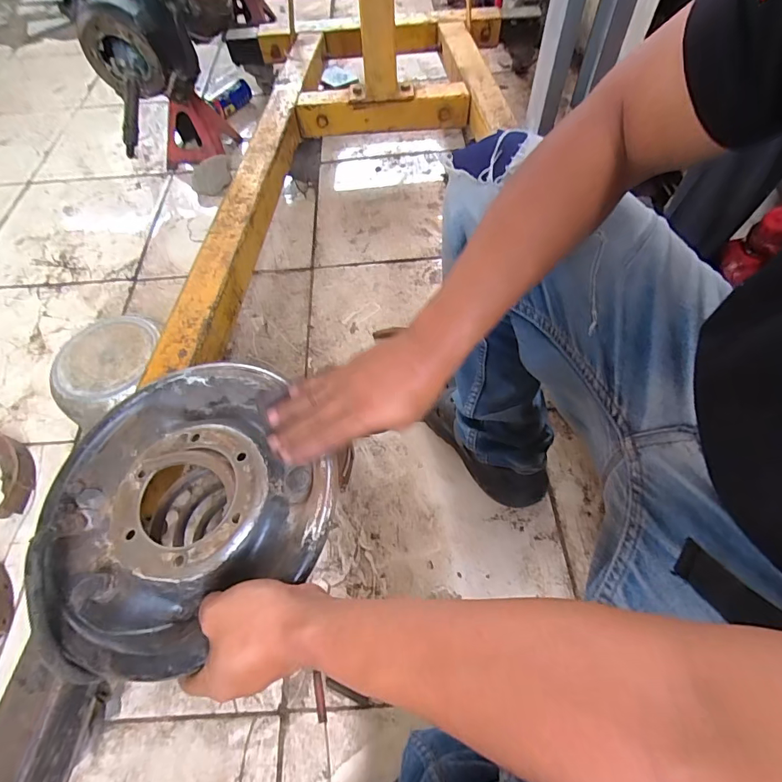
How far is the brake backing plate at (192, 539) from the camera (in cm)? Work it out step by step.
Edges: (188, 368), (188, 675)
Real span ≈ 27.2 cm
Span in pixels = 675 − 368 = 307 px
Focal length ≈ 420 px
Depth = focal length × real span ÷ span in pixels = 420 × 27.2 ÷ 307 = 37.2 cm
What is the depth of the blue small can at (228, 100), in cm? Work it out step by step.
Edges: (216, 111), (250, 87)
Real span ≈ 12.8 cm
Span in pixels = √((250 − 216)² + (111 − 87)²) = 42 px
Depth = focal length × real span ÷ span in pixels = 420 × 12.8 ÷ 42 = 128.0 cm
